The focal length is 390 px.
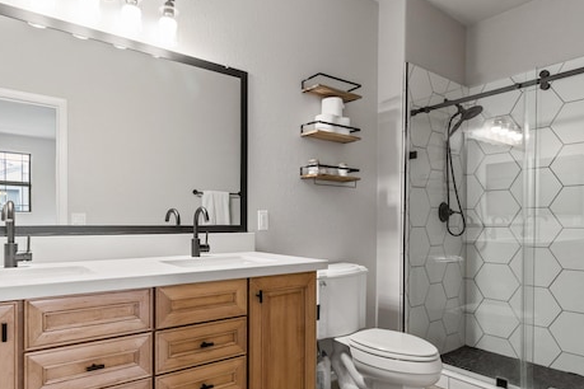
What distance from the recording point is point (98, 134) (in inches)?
66.0

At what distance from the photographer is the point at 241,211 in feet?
7.05

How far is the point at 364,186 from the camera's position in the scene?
9.51 feet

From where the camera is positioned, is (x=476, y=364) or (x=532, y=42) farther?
(x=532, y=42)

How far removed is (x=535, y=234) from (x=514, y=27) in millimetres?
1664

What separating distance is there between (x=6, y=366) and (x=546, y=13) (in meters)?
3.83

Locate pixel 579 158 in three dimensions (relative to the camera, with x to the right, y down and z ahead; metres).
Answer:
(1.77, -0.21, 2.71)

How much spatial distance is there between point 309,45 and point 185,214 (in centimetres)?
139

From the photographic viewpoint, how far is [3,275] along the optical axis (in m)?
1.25

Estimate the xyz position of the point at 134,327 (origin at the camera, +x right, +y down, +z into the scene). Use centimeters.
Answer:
(-50, 42, 118)

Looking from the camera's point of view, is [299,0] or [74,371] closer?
[74,371]

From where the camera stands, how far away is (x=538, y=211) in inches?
105

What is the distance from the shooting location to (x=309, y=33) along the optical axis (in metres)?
2.61

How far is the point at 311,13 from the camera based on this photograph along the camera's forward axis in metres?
2.63

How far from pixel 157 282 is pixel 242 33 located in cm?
157

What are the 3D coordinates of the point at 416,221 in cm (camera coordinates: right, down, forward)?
(87, 20, 291)

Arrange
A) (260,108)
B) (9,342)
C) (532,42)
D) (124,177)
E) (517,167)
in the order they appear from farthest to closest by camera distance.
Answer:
(532,42) > (517,167) > (260,108) > (124,177) > (9,342)

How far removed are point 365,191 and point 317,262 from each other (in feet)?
4.28

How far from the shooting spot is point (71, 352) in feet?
3.45

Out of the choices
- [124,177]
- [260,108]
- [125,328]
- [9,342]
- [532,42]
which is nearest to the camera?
[9,342]

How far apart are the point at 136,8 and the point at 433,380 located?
2.25 m

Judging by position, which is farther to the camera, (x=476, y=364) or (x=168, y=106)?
(x=476, y=364)

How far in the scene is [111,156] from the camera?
1.71 meters
